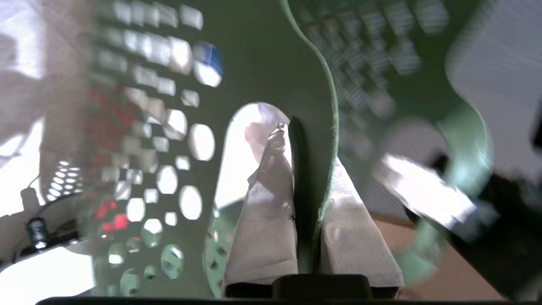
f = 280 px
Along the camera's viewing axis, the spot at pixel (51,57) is 509 mm out.
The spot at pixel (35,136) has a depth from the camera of 538 mm.
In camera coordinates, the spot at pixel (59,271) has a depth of 455 mm.
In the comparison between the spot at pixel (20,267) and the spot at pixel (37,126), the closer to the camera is the spot at pixel (20,267).
